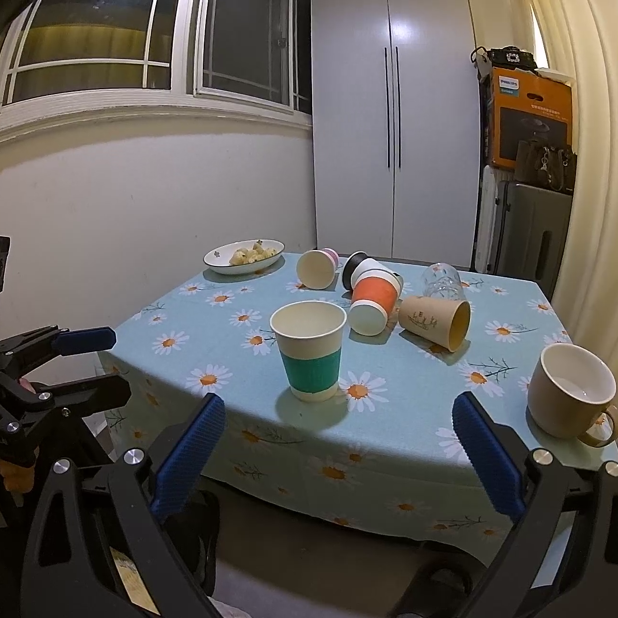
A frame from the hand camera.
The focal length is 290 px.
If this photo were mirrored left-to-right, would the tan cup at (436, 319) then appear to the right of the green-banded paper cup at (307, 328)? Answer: no
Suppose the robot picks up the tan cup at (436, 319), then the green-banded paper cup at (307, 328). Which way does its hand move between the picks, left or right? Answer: left
